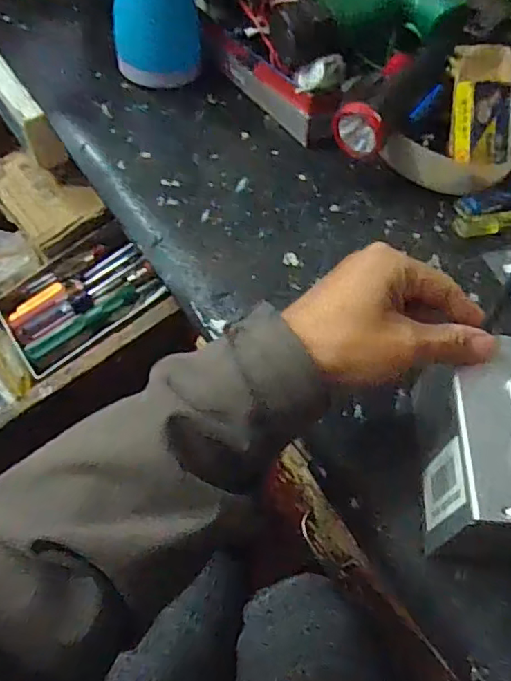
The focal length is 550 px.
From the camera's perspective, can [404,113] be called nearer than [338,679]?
No

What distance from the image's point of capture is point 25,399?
476 mm

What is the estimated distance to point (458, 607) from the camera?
1.012 ft

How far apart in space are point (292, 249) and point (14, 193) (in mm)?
325

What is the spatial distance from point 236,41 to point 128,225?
0.743 feet

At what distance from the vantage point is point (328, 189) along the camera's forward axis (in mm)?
481

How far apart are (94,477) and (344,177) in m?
0.36

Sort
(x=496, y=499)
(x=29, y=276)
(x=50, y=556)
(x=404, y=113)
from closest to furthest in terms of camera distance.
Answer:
(x=50, y=556)
(x=496, y=499)
(x=404, y=113)
(x=29, y=276)

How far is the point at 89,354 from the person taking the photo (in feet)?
1.59

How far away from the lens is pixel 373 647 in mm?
421

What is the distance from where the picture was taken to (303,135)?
0.51 meters

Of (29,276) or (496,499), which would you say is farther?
(29,276)

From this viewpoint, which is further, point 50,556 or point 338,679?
point 338,679

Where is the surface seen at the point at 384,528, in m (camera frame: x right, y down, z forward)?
(0.077, 0.112, 0.326)

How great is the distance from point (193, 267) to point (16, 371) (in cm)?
22.3

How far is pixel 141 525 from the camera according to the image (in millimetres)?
227

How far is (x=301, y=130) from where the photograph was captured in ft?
1.66

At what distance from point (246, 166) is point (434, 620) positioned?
382 mm

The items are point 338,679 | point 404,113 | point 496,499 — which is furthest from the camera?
point 404,113

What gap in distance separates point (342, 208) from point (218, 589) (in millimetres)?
330

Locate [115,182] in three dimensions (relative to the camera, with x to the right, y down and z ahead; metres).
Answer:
(-0.124, -0.141, 0.487)

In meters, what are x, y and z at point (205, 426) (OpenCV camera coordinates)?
(-0.021, 0.037, 0.241)

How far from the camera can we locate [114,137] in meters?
0.51
